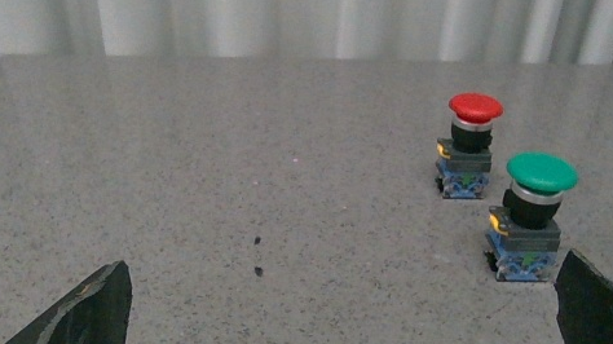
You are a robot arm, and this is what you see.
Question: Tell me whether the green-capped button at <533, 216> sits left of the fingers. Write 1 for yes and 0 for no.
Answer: 0

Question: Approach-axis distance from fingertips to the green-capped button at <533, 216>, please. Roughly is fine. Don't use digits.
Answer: one hundred sixty-four millimetres

